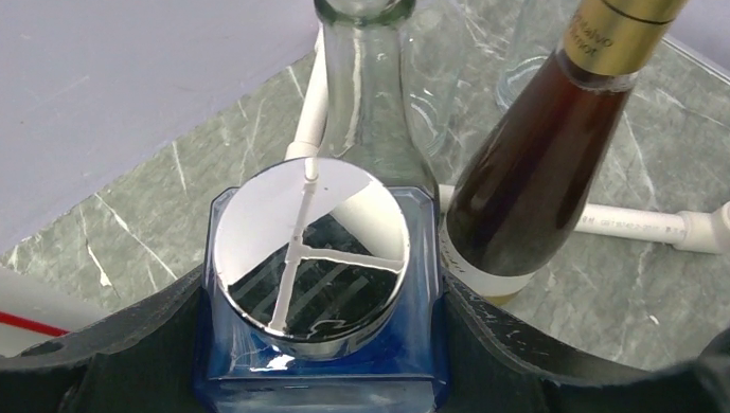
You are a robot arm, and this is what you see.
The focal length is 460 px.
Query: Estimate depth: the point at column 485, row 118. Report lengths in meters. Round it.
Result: 0.47 m
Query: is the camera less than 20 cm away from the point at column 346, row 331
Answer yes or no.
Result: yes
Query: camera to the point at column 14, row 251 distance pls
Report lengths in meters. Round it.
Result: 0.42 m
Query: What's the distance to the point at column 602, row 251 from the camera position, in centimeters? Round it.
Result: 40 cm
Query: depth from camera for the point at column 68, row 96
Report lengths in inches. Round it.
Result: 15 in
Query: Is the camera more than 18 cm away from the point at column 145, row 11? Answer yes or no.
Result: yes
